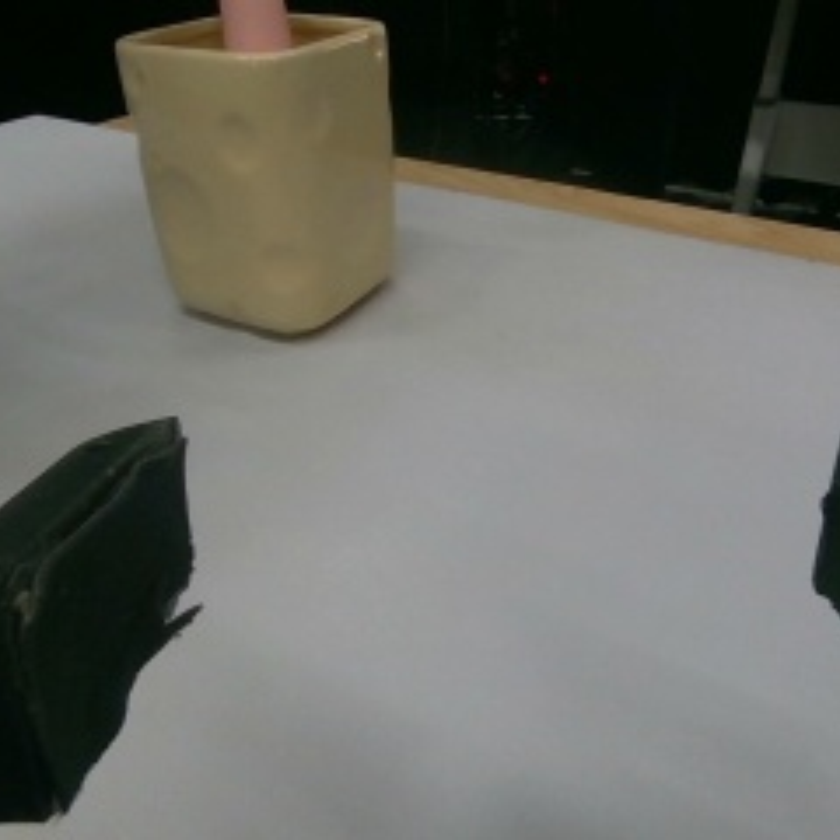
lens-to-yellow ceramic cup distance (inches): 10.6
